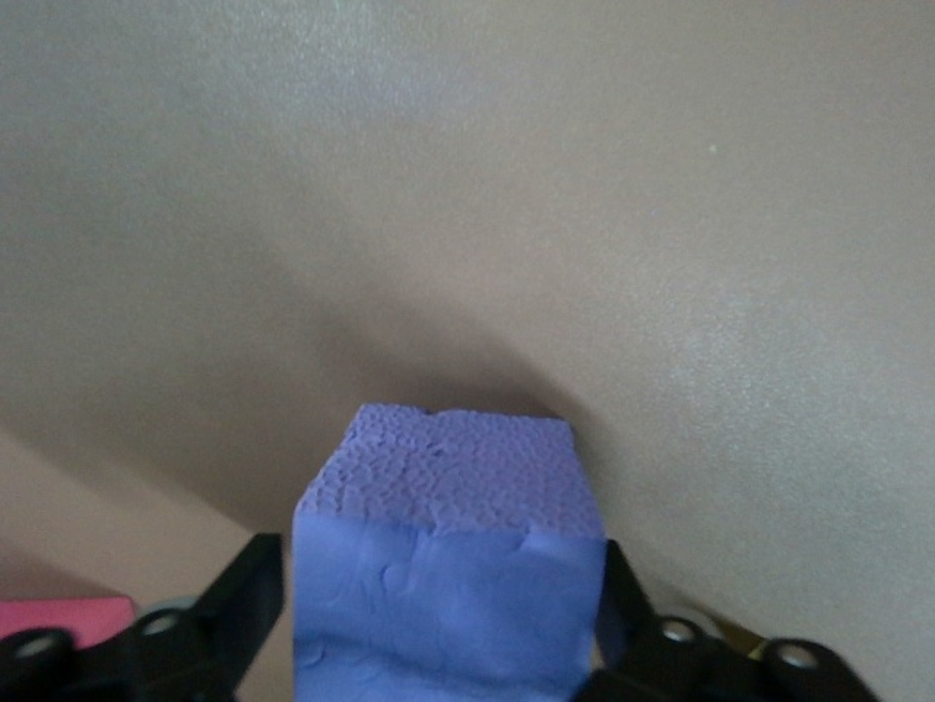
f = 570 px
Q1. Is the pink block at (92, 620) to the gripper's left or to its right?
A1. left

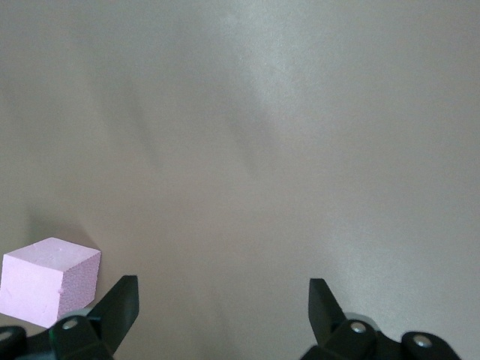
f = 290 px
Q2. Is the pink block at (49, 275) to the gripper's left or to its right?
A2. left

